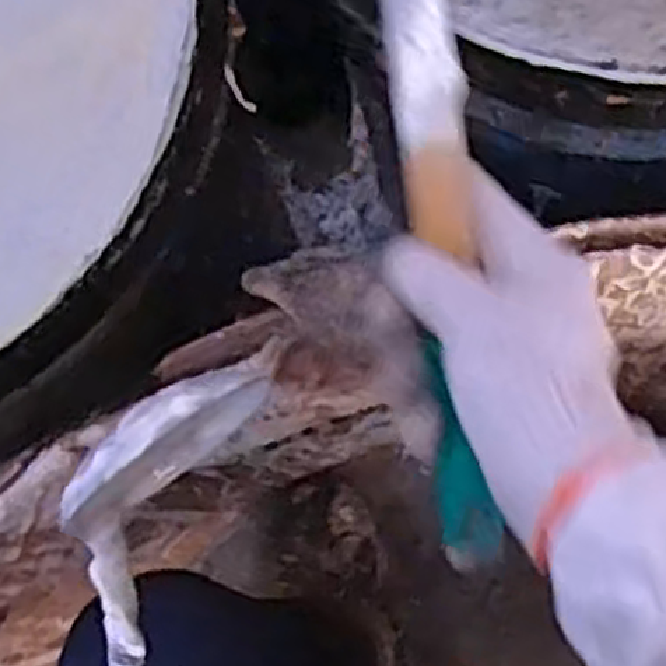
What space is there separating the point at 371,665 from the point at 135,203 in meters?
0.585

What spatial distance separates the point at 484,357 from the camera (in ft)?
1.328

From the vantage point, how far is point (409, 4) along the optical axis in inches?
18.68

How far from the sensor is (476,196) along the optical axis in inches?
17.42

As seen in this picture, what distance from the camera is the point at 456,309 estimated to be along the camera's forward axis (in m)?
0.416

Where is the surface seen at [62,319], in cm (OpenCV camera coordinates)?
(-11.7, -0.6, 49.4)

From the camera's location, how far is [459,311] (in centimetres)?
41.5

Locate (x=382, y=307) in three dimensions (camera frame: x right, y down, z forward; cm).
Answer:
(2.1, -1.1, 44.8)

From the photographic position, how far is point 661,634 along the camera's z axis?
1.148ft

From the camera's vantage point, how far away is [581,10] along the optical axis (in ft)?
1.563

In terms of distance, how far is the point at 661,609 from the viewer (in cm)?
34.9

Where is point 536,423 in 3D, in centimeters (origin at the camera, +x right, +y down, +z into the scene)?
(7.6, 3.3, 39.5)

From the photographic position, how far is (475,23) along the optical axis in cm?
48.5
